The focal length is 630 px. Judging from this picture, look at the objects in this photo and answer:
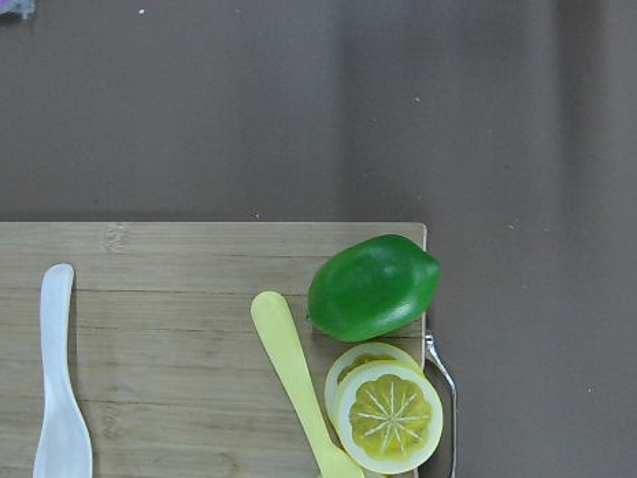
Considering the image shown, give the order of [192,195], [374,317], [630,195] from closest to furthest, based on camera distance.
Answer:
[374,317], [630,195], [192,195]

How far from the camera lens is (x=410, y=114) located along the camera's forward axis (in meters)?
0.37

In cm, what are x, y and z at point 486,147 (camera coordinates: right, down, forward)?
(9.7, -5.3, 36.5)

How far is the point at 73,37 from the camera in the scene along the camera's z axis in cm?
41.4

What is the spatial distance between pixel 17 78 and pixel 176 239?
0.514 ft

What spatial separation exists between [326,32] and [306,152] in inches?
2.87

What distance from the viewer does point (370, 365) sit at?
340 millimetres

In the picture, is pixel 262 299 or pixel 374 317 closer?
pixel 374 317

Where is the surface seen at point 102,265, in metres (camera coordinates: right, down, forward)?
(-0.131, 0.016, 0.387)

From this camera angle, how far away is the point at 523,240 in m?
0.36

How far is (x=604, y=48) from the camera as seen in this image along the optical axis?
0.36m

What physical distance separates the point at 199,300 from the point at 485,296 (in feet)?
0.55

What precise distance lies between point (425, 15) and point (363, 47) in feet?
0.13

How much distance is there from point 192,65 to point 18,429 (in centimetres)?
24.9

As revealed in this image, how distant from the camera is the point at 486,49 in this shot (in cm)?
36.8

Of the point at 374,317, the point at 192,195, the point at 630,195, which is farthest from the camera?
the point at 192,195

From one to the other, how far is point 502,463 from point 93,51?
0.35 metres

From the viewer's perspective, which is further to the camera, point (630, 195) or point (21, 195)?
point (21, 195)

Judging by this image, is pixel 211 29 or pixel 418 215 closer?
pixel 418 215

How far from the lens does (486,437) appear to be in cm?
35.7

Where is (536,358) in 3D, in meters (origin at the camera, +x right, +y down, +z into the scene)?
(0.124, 0.068, 0.354)

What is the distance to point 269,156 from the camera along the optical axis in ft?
1.27

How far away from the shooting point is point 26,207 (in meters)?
0.41
